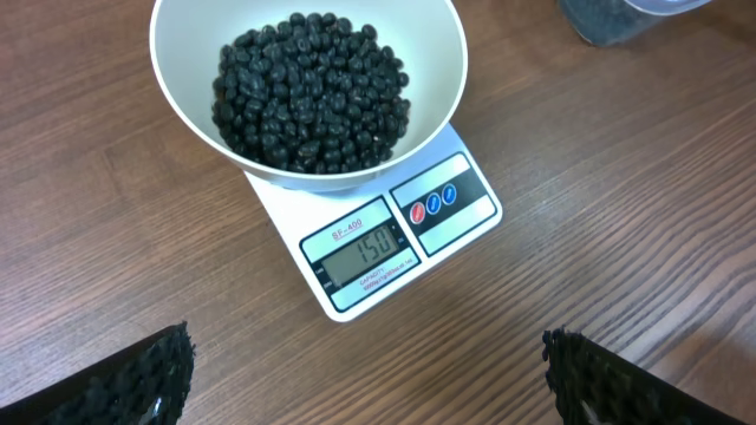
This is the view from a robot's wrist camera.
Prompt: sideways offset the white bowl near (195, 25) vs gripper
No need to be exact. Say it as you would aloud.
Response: left by eleven centimetres

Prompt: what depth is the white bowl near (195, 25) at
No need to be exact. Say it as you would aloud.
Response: twenty-two centimetres

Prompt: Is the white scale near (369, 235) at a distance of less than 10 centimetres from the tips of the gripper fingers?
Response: no

